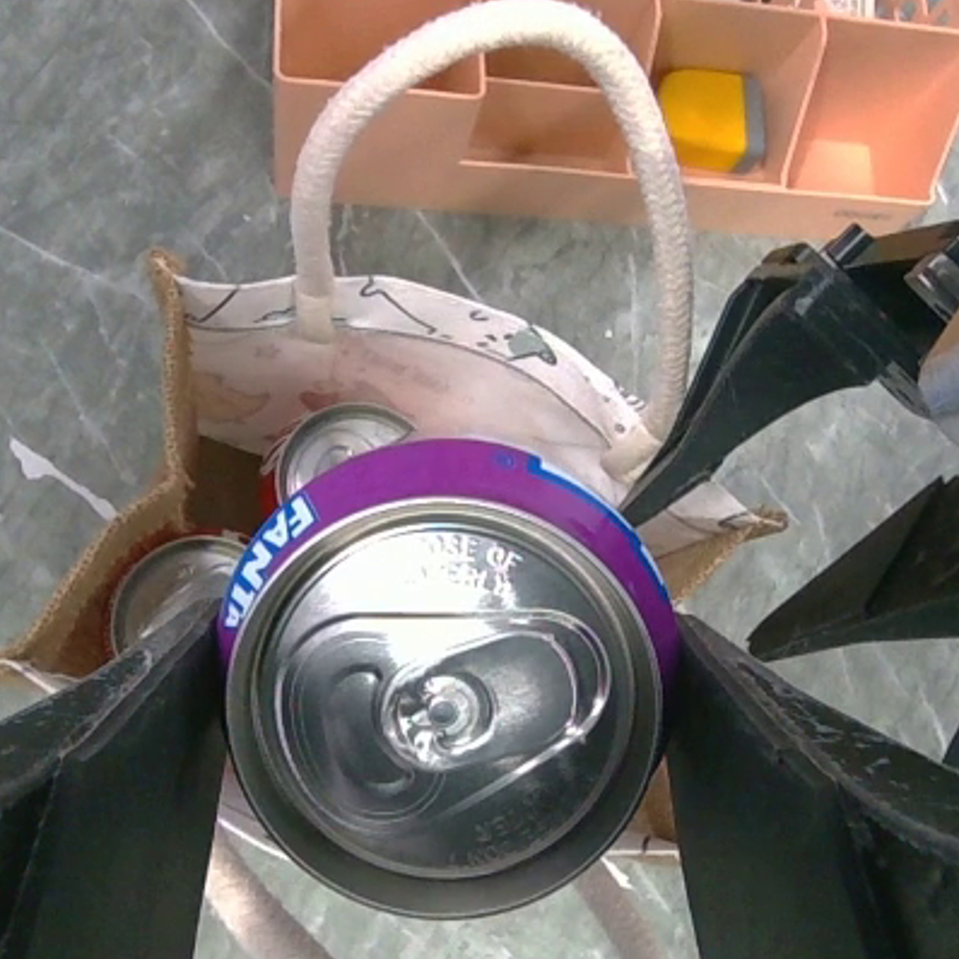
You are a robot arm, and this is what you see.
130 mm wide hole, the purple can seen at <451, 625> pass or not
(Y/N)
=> Y
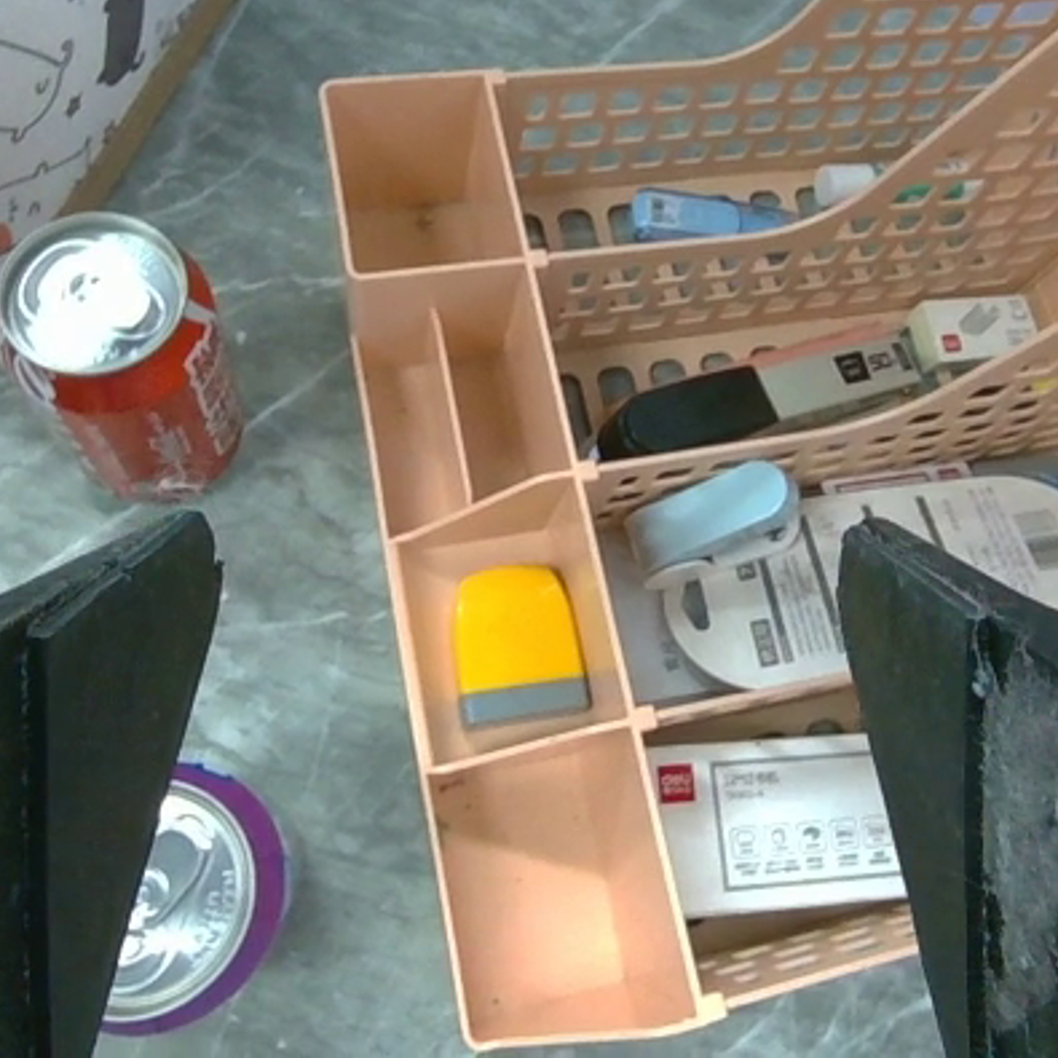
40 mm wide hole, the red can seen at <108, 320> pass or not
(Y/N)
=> N
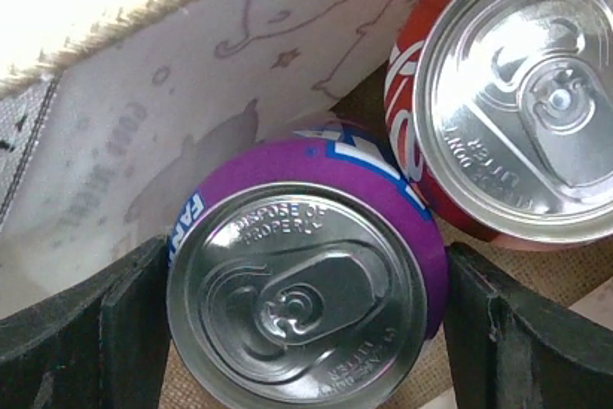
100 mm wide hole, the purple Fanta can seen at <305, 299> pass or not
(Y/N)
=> Y
